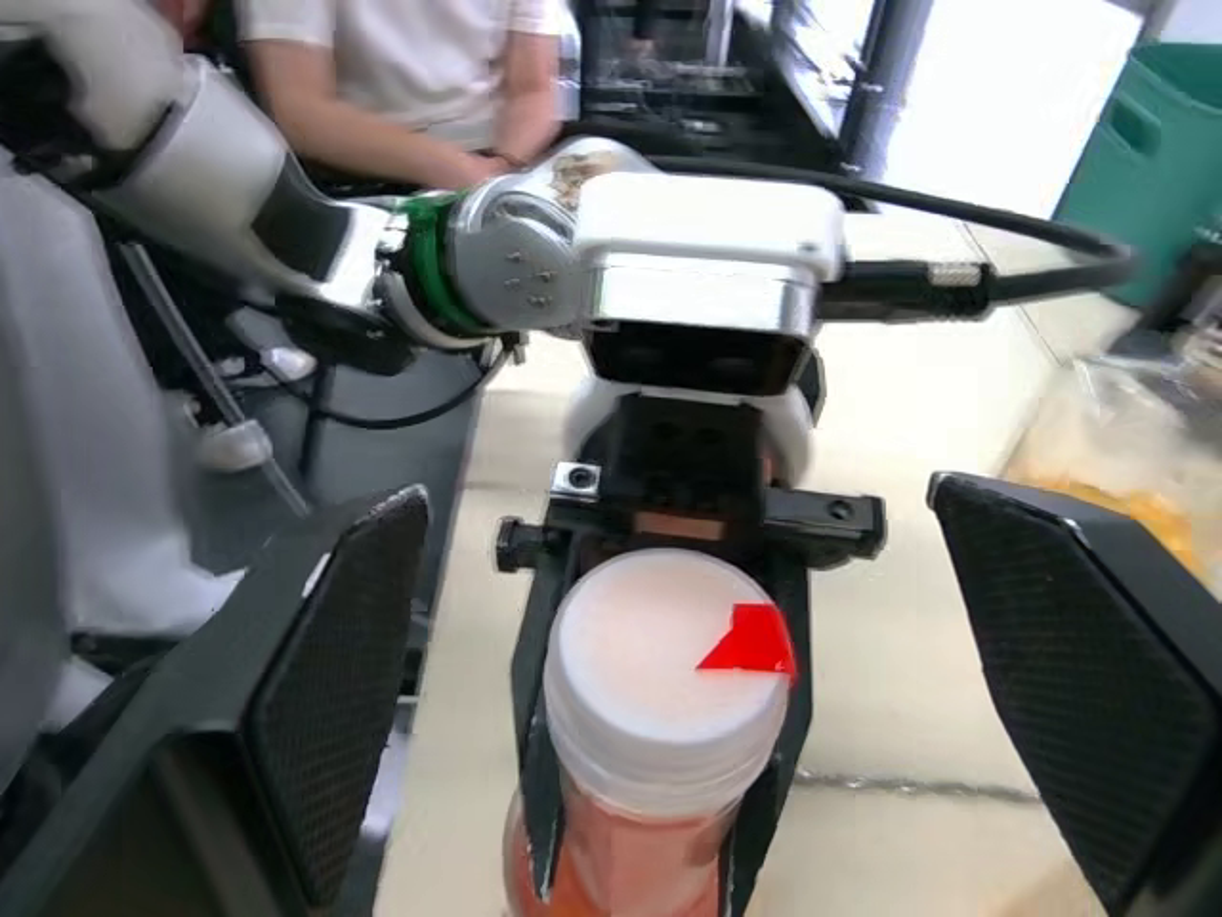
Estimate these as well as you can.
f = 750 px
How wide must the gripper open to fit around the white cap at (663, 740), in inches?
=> 1.4 in
